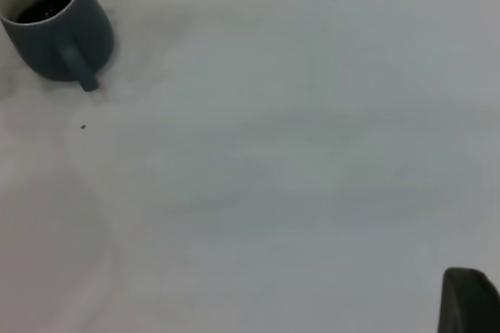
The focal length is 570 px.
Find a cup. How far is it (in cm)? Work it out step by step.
Location: (68, 46)
Edge pixels: (20, 53), (99, 5)
Apparent size = sqrt((99 - 20)^2 + (53 - 5)^2) = 92 px
Real size ≈ 8.8 cm
Distance = focal length * real size / apparent size = 570 * 8.8 / 92 = 54.5 cm
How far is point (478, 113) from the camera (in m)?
0.560
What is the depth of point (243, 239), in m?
0.503
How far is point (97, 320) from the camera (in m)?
0.473
